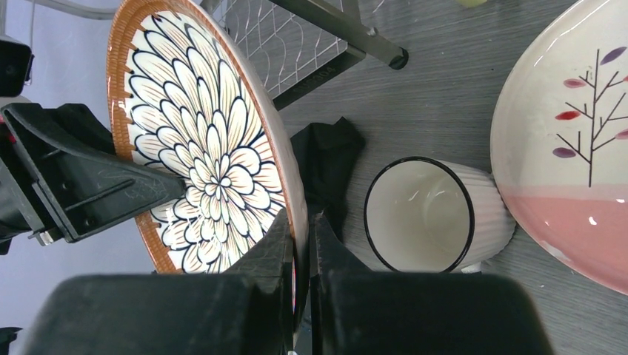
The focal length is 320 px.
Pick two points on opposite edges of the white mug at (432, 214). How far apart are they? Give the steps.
True span ≈ 10.9 cm
Edges: (364, 214), (509, 214)
Span in the image = 509 - 364 = 145 px
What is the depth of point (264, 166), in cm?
15.4
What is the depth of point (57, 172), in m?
0.218
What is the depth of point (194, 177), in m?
0.216
